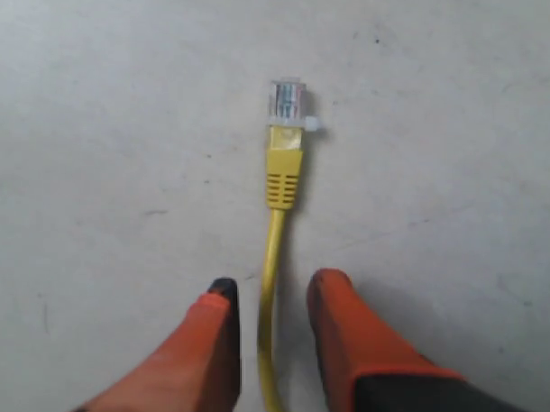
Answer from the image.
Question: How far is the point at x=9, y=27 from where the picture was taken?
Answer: Approximately 14.0 cm.

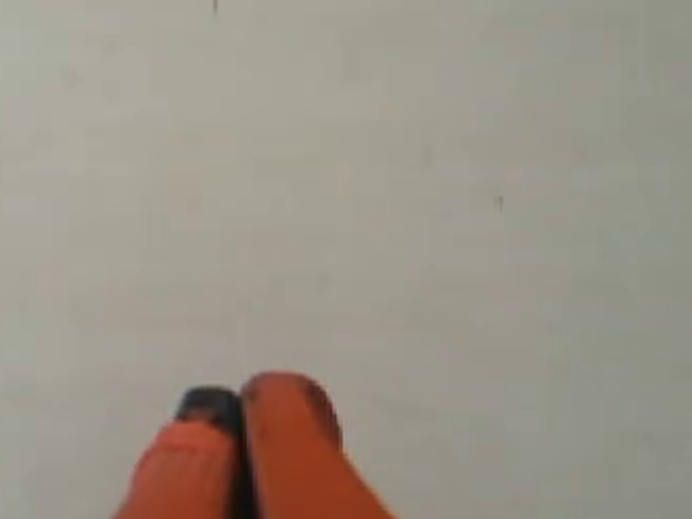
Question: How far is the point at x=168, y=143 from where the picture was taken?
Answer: Approximately 44.9 cm.

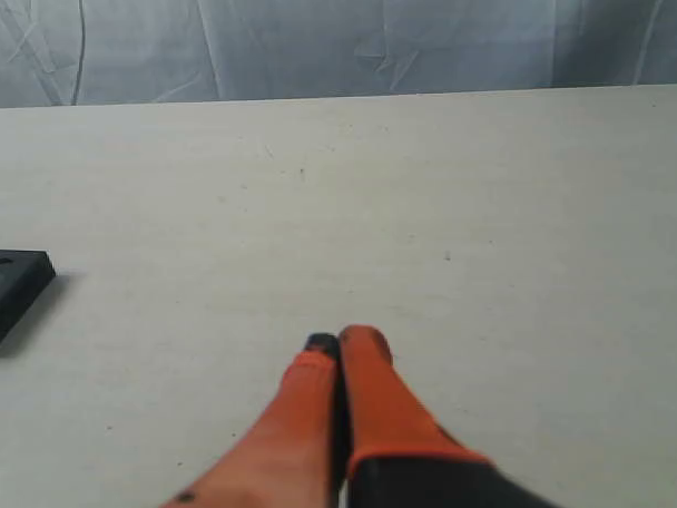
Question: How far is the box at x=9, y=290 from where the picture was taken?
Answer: Approximately 37.5 cm.

